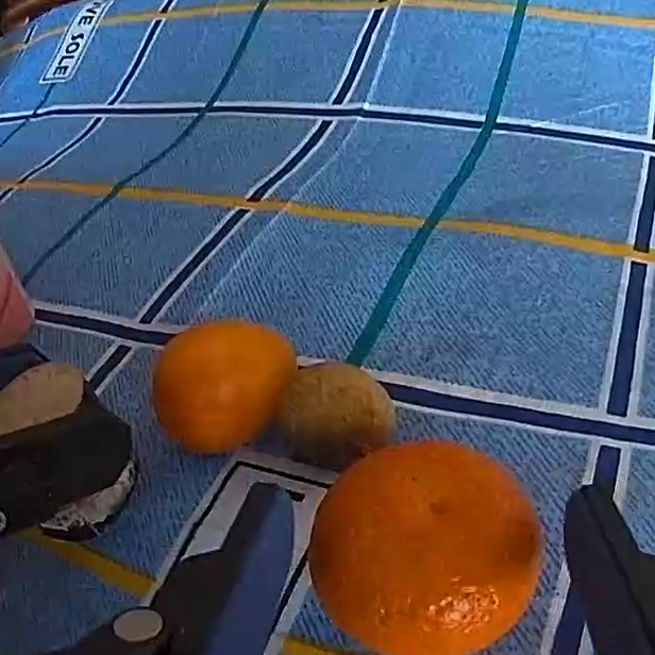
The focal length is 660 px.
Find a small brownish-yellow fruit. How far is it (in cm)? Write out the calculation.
Pixel: (337, 412)
Edge pixels: (283, 432), (387, 394)
Span in the image = sqrt((387 - 283)^2 + (432 - 394)^2) = 111 px
Physical span: about 2.8 cm
Depth = focal length * physical span / span in the image = 660 * 2.8 / 111 = 16.6 cm
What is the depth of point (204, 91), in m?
0.337
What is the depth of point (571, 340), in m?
0.195
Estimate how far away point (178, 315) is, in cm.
21.2
